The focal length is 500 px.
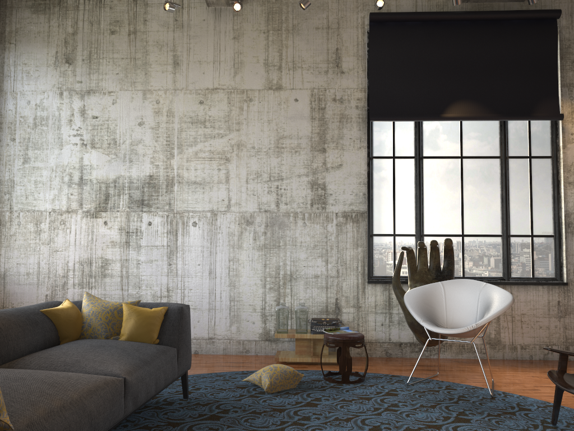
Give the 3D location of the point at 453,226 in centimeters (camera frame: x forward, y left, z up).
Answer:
(653, -219, 7)

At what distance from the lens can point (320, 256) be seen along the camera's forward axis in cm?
648

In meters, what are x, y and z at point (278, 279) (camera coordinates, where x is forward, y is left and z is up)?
(6.48, 0.11, -0.63)

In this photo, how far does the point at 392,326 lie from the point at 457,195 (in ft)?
6.32

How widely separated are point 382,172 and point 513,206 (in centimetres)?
176

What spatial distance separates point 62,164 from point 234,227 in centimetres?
250

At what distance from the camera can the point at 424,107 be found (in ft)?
21.4

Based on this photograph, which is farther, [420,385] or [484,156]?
[484,156]

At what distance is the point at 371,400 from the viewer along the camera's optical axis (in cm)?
428

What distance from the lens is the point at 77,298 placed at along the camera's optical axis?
6589 mm

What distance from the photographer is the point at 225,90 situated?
6.69 metres

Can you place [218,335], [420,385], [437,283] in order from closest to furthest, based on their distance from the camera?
[420,385] → [437,283] → [218,335]

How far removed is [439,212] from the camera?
655cm

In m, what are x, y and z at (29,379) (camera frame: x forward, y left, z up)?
(2.47, 1.28, -0.74)

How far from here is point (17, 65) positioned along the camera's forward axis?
6846 mm

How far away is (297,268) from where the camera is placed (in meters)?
6.48

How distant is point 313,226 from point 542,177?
3.07 meters

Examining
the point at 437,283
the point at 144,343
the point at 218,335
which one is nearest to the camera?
the point at 144,343

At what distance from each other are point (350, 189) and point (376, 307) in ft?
5.16

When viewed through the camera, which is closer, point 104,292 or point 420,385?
point 420,385

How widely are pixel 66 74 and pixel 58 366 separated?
200 inches

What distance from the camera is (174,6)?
18.8 feet

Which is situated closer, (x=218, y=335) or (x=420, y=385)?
(x=420, y=385)
